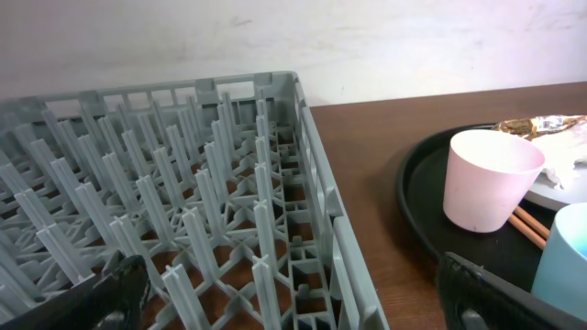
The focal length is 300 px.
Question: In this picture, how far from the camera is the white plate at x=553, y=198, in m?
Answer: 0.330m

Question: Could you estimate how far the pink cup at x=496, y=160 is from the fingertips of the gripper, in m?
Answer: 0.290m

Question: how far is the white plate at x=553, y=198 off the gripper centerline, left or right, in m?
Answer: 0.291m to the right

